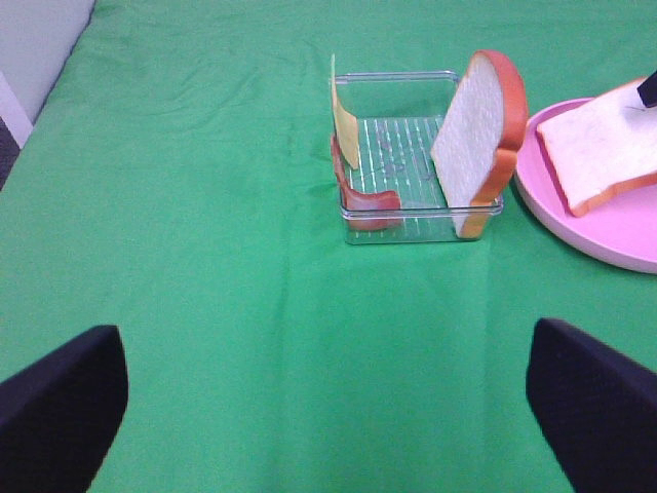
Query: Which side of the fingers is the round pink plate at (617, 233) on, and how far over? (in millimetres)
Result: I'd say 261 mm to the right.
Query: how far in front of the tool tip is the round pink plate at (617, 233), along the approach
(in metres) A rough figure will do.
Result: Approximately 0.31 m.
